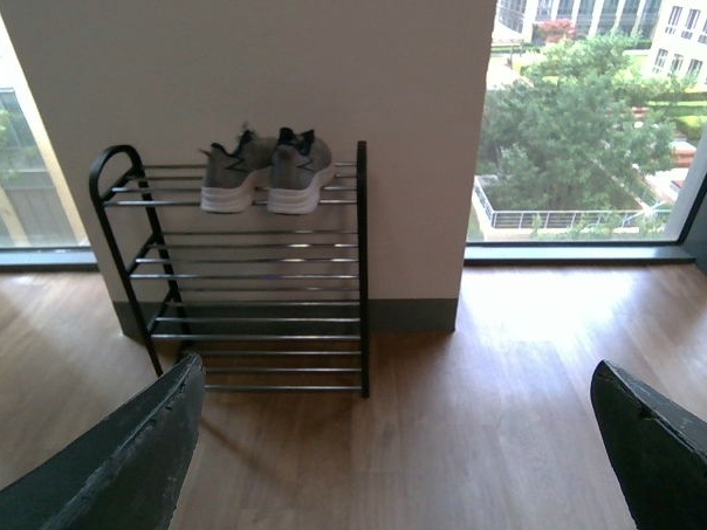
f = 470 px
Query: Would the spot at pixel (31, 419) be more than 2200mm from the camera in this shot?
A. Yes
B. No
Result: B. No
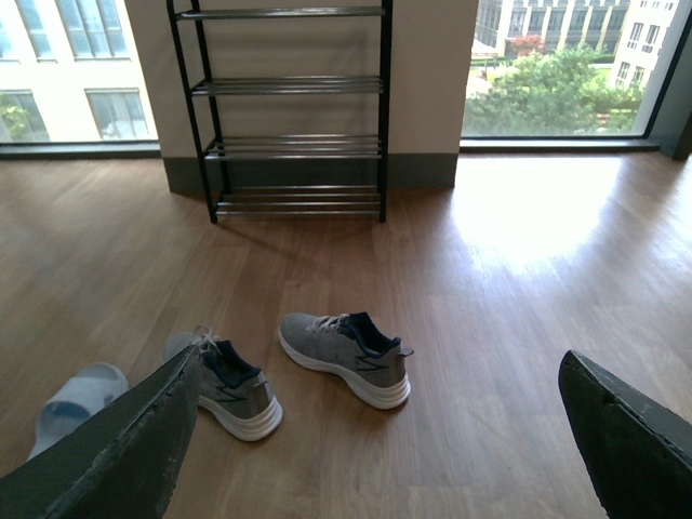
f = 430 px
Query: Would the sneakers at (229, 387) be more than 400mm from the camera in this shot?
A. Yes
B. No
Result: A. Yes
